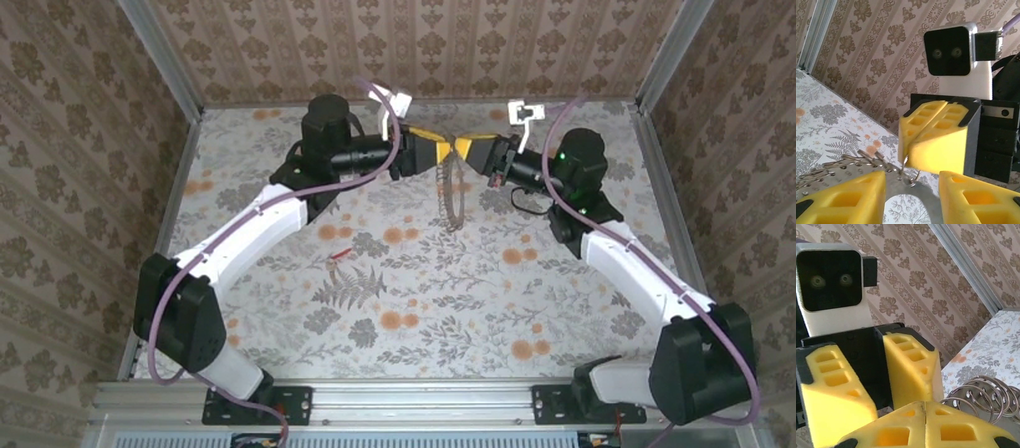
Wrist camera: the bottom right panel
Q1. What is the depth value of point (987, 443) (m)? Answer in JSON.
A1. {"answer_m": 0.060}

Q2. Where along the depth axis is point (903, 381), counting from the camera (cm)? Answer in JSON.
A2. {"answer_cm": 13.8}

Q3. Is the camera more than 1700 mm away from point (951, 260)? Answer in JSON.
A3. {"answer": false}

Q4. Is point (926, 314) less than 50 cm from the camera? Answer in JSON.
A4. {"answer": false}

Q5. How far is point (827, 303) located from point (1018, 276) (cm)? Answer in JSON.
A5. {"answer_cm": 66.3}

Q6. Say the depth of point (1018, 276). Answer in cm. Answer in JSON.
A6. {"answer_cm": 66.2}

